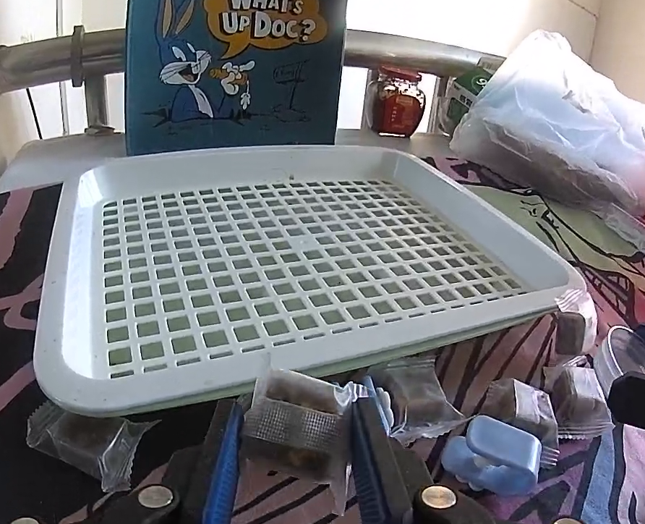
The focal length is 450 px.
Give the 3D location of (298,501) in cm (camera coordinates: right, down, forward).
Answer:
(-0.8, 9.2, 15.4)

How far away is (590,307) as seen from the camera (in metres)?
0.231

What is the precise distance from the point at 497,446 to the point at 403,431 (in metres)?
0.041

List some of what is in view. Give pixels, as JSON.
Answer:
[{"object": "white grid tray", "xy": [87, 363]}]

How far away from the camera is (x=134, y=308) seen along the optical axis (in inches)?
8.65

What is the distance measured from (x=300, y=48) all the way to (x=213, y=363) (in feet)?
1.434

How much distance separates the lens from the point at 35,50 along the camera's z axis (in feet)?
1.384

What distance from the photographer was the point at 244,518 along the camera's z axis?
0.144m

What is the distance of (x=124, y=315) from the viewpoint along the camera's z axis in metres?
0.214

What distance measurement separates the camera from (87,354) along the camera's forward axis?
183 millimetres

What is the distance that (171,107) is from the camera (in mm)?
461

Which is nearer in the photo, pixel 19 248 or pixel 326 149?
pixel 19 248

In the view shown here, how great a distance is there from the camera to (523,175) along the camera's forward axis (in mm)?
511

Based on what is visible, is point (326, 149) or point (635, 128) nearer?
point (326, 149)

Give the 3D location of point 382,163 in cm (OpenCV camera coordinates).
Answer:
(5.9, -9.7, 42.9)

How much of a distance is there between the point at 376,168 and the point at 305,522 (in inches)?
13.49

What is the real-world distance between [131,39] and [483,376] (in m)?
0.449

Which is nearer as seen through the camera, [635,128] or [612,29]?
[635,128]
